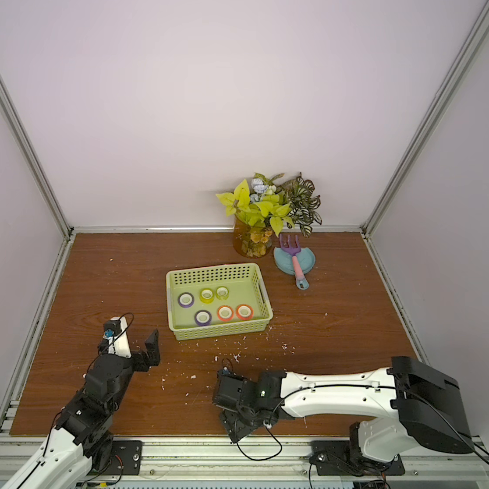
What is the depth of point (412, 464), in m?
0.743
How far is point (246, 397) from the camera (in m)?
0.611
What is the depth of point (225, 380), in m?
0.629
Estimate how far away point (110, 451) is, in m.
0.687
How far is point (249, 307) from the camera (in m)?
1.005
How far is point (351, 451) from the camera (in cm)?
66.4
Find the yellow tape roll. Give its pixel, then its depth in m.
(207, 295), 1.033 m
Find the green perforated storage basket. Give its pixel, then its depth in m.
(202, 303), 1.020 m
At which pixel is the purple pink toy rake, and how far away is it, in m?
(294, 249), 1.166 m
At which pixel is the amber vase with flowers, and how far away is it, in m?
(260, 207), 0.935 m
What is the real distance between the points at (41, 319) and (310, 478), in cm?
87.0
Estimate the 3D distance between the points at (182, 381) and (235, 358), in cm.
16.5
